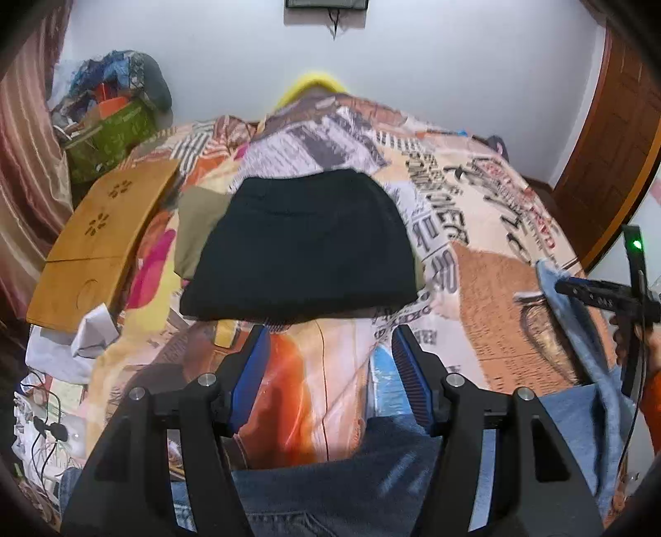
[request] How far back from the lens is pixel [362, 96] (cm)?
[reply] 121.6 centimetres.
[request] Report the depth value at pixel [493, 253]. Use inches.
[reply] 11.8 inches.
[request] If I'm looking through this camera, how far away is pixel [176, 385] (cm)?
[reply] 17.6 centimetres.
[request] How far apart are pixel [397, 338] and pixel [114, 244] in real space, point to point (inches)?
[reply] 21.2 inches.
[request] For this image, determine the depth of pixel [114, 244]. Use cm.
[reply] 36.8 centimetres.
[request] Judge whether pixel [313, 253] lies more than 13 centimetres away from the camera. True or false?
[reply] True.
